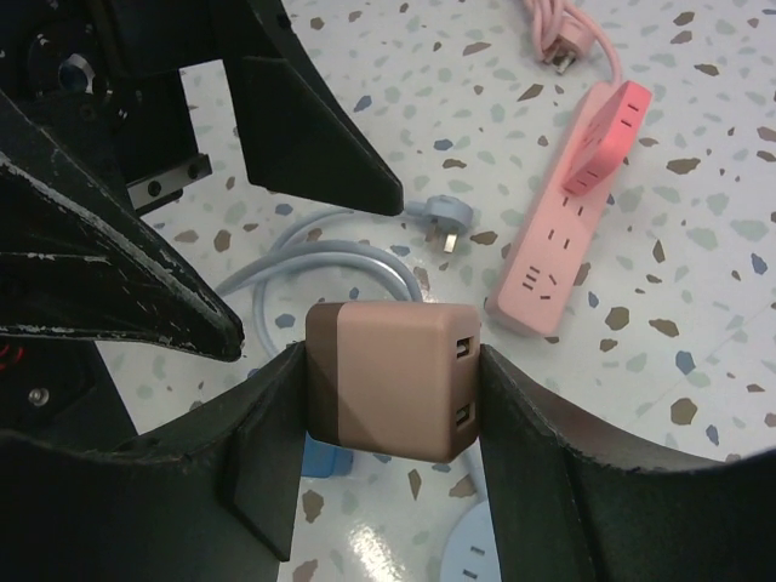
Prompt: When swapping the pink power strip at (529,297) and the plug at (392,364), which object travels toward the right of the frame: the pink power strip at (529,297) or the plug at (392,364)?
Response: the plug

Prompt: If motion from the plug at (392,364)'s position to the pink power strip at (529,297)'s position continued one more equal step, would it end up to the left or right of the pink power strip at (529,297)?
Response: right

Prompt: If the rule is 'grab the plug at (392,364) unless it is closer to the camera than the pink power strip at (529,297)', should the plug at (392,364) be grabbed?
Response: no

